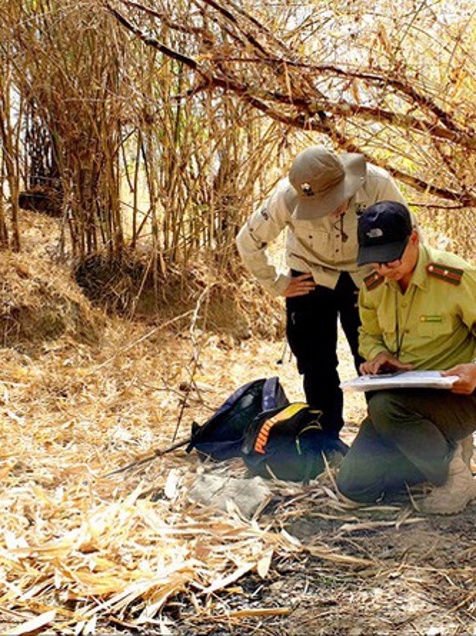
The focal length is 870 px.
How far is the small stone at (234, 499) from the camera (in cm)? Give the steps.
Edge pixels: (193, 481), (268, 501)
True size ≈ 24.3 cm
Apparent size = √((268 - 193)² + (501 - 481)²) = 78 px
Distance = focal length · true size / apparent size = 870 · 24.3 / 78 = 271.0 cm
